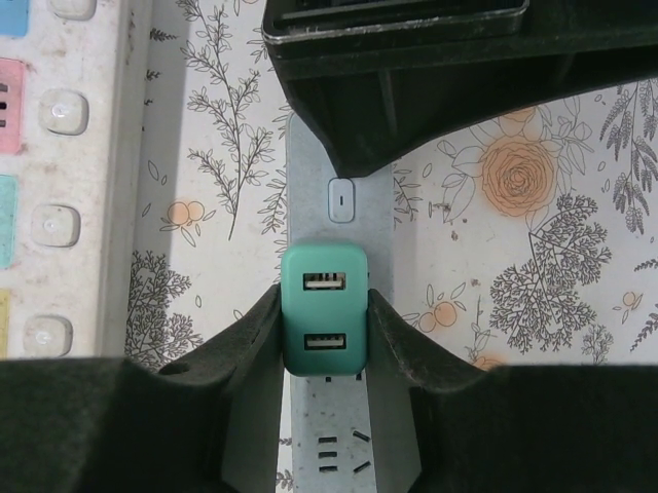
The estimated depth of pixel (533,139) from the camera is 20 centimeters.
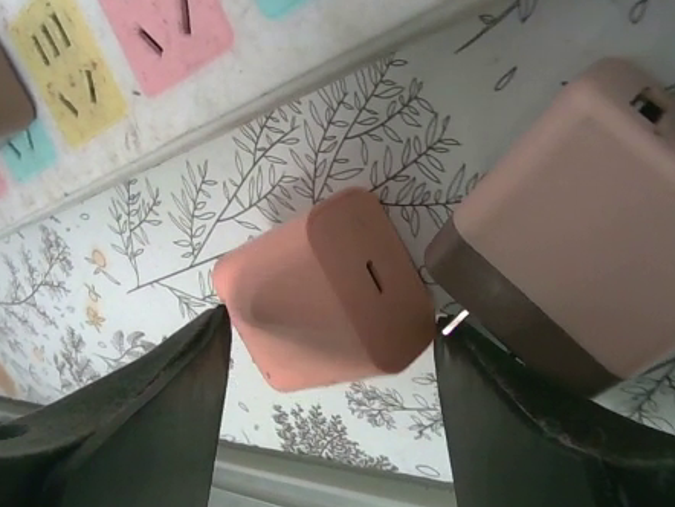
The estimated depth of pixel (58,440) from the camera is 7 centimeters.
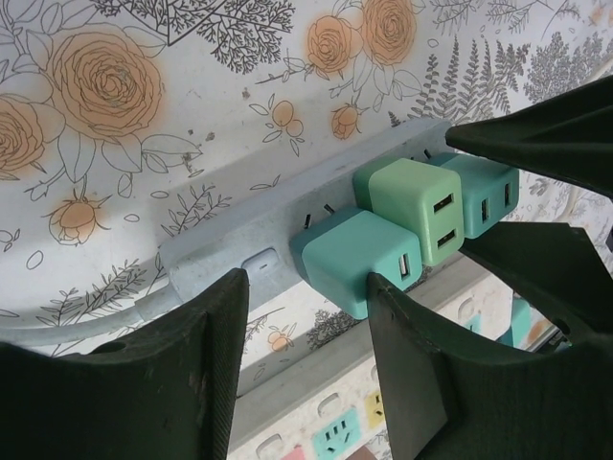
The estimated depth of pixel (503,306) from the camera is 31 centimeters.
